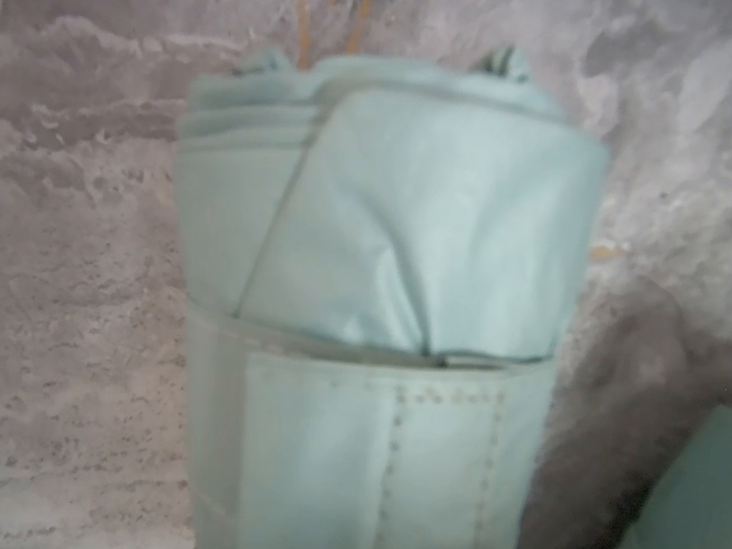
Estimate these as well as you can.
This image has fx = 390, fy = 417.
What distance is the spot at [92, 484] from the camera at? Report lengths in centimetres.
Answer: roughly 10.0 centimeters
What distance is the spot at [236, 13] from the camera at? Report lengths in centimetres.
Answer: roughly 8.5 centimeters
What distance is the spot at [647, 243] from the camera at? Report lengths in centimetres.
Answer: roughly 8.4 centimeters
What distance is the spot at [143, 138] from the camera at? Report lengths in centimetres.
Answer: roughly 8.9 centimeters
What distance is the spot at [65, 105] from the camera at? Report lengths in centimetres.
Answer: roughly 9.0 centimeters
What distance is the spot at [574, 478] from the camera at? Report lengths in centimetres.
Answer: roughly 9.0 centimeters
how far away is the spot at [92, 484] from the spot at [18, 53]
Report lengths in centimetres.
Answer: roughly 10.2 centimeters
